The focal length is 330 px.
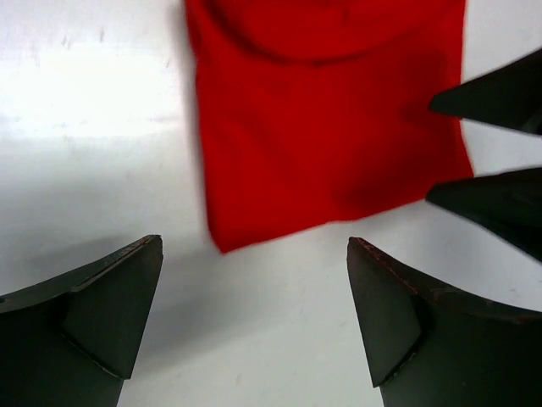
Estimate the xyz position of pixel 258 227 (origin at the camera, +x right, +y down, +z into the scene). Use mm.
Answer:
(-4, 14, 225)

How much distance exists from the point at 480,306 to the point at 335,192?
18.5cm

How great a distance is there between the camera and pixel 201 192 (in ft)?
0.697

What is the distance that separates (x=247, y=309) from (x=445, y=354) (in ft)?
0.619

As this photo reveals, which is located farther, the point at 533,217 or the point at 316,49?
the point at 316,49

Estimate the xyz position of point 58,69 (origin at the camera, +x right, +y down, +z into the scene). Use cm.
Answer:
(-10.4, -6.9, 16.5)

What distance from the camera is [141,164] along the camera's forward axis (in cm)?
19.2

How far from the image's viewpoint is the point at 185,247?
8.36 inches

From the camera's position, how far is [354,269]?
0.137 m

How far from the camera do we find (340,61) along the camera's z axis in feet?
0.783

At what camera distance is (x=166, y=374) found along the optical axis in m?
0.219

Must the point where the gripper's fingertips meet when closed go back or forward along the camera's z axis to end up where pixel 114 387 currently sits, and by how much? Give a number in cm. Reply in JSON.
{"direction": "back", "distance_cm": 4.4}

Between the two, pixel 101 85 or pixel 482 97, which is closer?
pixel 101 85

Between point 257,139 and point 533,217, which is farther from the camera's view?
point 257,139

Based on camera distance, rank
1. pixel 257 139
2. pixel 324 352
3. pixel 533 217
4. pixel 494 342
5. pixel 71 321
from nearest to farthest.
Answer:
pixel 494 342 → pixel 71 321 → pixel 533 217 → pixel 257 139 → pixel 324 352

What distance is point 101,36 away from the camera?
17.2 cm

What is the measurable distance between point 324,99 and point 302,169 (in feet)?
0.173

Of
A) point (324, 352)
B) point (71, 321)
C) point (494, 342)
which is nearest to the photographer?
point (494, 342)

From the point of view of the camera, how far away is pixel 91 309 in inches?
3.60

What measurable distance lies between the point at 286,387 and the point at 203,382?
0.254 feet

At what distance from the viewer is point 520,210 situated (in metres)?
0.164

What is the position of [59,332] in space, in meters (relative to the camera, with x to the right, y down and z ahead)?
(-0.048, 0.030, 0.078)

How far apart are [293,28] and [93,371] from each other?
8.27 inches

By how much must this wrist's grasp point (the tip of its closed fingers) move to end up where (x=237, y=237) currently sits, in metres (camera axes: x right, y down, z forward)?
(-0.013, 0.004, 0.071)

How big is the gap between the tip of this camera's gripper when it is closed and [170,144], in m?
0.089

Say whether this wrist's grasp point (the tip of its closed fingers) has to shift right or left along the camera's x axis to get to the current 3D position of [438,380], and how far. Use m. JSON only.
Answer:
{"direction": "right", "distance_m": 0.043}

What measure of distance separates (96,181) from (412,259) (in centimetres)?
29.3
